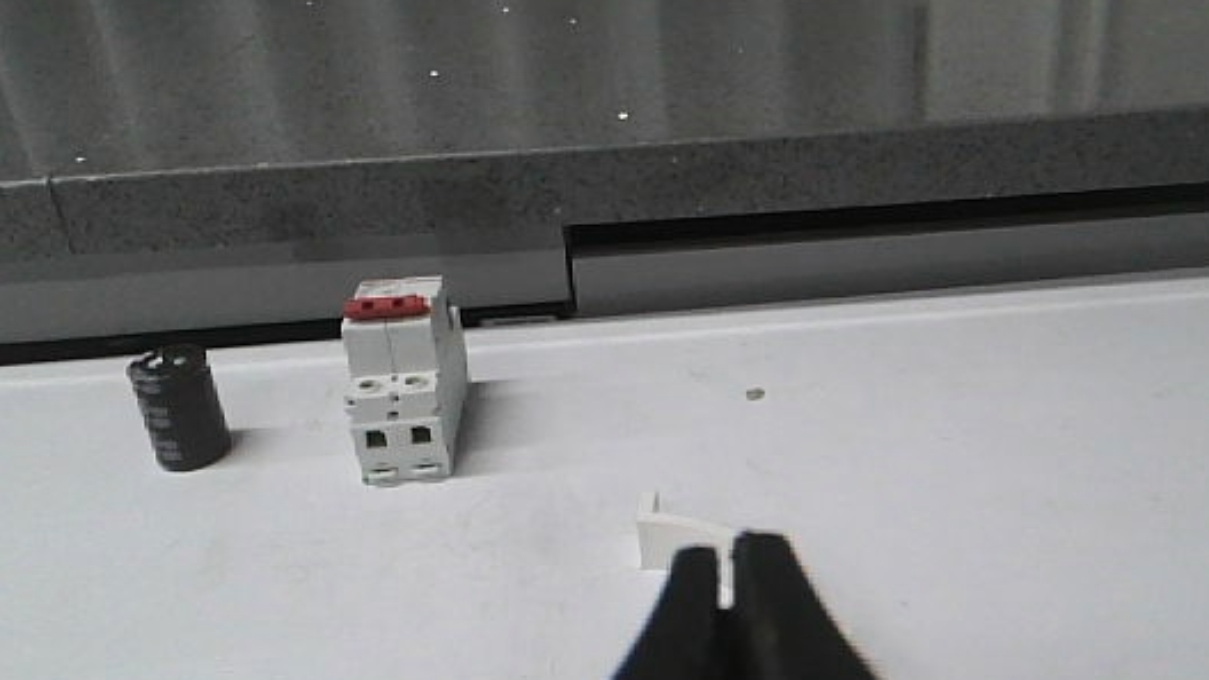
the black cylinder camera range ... 18.4 inches
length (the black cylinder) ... 2.0 inches
